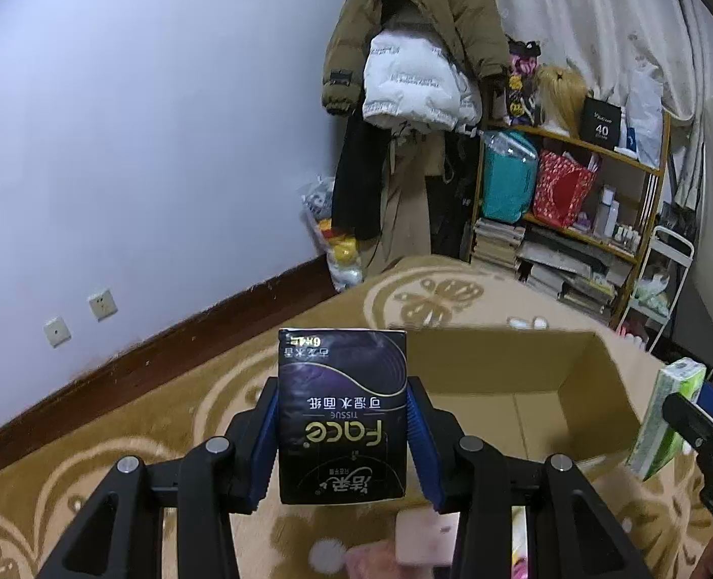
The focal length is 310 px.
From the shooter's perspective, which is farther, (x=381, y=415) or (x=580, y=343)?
(x=580, y=343)

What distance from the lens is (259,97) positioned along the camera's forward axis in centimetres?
93.2

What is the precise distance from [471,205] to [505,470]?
4.123ft

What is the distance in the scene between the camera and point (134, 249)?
83.2cm

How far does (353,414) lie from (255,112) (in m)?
1.151

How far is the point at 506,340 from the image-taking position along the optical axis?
0.932 ft

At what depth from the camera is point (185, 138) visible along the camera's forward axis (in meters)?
0.818

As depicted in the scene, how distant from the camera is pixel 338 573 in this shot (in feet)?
0.597

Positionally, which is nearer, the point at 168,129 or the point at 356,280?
the point at 168,129

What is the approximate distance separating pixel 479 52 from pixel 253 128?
800 millimetres

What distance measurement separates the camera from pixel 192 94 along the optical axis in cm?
76.0

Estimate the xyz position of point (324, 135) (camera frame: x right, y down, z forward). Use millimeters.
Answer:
(-128, -655, 1205)

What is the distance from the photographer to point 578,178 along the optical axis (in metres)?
0.819

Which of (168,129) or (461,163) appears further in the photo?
(461,163)

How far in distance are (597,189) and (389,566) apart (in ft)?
4.236

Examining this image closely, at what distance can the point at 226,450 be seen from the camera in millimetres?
65

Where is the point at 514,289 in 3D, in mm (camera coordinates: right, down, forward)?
(314, -3, 565)

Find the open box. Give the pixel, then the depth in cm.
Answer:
(540, 374), 31.2 cm
